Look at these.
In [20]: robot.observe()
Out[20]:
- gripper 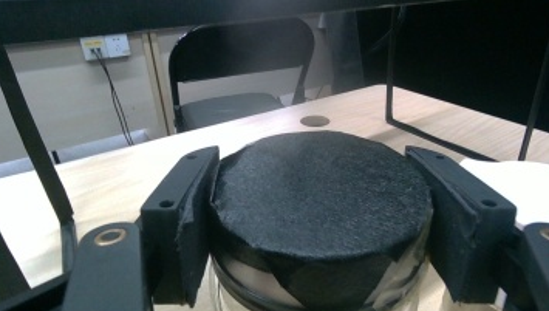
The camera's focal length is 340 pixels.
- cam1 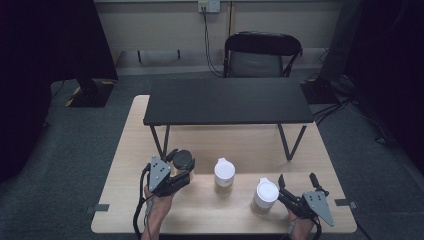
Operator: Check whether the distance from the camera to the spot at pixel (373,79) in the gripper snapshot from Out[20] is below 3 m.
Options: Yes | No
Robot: Yes
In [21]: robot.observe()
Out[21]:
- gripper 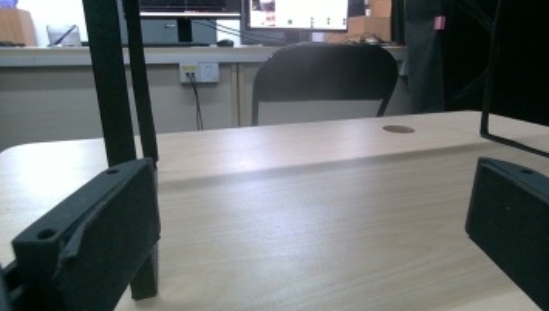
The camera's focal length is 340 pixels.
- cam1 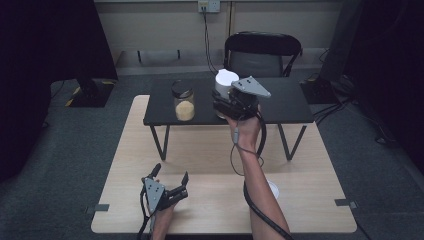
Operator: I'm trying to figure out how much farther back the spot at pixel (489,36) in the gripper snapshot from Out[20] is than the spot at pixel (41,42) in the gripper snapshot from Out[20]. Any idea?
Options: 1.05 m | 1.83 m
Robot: 1.05 m
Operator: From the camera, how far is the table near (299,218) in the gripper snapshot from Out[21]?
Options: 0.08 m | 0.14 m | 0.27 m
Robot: 0.27 m
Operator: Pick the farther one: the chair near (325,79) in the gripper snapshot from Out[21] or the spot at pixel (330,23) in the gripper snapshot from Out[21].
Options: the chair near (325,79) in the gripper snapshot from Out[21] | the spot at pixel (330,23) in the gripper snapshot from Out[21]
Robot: the spot at pixel (330,23) in the gripper snapshot from Out[21]
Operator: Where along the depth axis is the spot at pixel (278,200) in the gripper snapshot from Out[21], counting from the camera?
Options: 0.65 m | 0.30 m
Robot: 0.30 m
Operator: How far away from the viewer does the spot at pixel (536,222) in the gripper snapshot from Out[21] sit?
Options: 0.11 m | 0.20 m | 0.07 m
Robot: 0.07 m
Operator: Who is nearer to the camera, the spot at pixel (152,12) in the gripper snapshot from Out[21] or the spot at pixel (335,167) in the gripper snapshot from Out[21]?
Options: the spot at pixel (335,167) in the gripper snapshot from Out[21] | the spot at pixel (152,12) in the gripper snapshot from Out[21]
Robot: the spot at pixel (335,167) in the gripper snapshot from Out[21]
